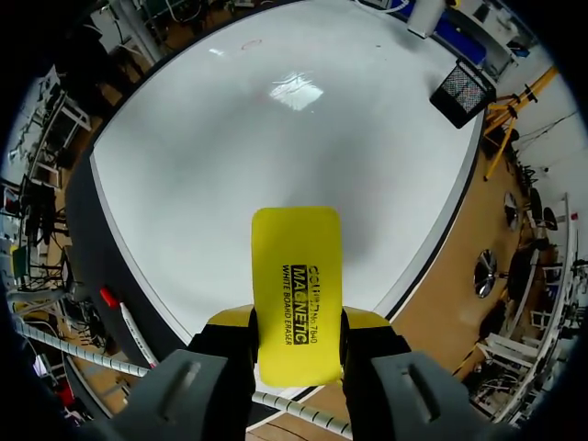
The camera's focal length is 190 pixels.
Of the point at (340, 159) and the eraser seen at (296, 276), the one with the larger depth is the point at (340, 159).
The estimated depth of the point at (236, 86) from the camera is 215 millimeters.
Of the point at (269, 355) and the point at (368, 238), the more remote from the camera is the point at (368, 238).
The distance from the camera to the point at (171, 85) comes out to 222 millimeters.
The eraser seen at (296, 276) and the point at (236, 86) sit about 269 millimeters from each other.
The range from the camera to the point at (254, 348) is 78 millimeters.
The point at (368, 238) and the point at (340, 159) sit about 89 millimeters from each other.
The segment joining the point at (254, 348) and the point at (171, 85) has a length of 400 millimeters.
